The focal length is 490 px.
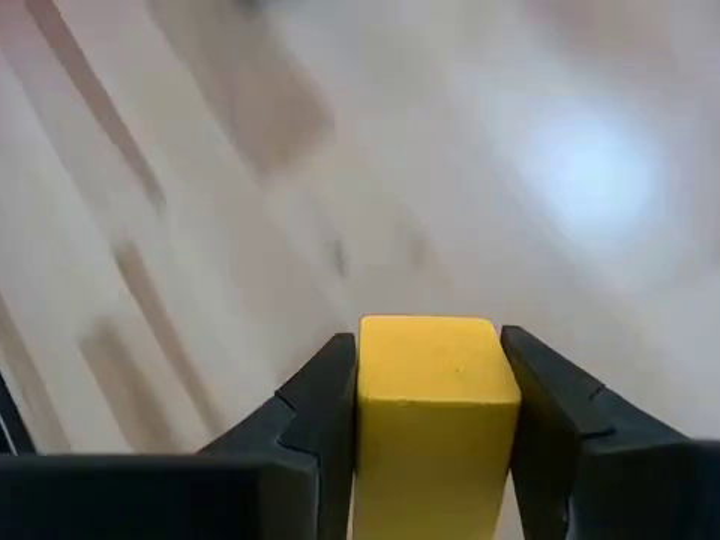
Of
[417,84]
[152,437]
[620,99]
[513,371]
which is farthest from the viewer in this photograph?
[152,437]

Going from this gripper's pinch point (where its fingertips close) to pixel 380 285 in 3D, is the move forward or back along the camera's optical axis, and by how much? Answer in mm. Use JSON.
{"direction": "forward", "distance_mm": 98}

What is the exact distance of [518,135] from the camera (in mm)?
191

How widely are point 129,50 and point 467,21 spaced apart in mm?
172

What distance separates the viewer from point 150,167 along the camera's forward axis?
0.806 ft

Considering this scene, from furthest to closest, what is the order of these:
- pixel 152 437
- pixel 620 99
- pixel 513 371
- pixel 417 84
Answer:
pixel 152 437 → pixel 417 84 → pixel 620 99 → pixel 513 371

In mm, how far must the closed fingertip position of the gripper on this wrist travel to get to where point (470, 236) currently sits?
98

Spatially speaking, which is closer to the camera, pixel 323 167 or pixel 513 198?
pixel 513 198

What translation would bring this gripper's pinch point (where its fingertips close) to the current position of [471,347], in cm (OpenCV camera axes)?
(1.0, -0.4, -1.6)

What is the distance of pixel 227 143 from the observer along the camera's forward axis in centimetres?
23.2

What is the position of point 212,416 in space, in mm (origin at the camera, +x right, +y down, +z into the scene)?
(-70, 69, 229)

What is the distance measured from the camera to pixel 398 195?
0.675 feet

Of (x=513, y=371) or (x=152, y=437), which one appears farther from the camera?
(x=152, y=437)

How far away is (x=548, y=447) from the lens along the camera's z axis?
0.069 metres

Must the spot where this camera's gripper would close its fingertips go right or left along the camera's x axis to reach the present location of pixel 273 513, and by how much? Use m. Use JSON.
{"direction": "left", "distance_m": 0.020}

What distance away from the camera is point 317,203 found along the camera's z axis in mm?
217

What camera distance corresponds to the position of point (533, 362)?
0.085 metres

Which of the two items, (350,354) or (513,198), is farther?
(513,198)

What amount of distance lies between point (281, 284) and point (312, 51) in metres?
0.106

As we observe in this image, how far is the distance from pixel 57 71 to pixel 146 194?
0.094m

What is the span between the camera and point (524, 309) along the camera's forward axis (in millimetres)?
188

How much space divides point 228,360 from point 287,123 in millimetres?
113

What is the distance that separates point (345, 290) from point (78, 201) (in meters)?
0.158

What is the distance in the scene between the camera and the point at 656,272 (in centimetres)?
17.4

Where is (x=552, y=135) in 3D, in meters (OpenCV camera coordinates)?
(0.075, -0.052, 0.187)

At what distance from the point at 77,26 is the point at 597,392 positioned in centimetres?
30.9

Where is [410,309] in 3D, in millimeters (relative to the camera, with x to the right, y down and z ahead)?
(21, 17, 202)
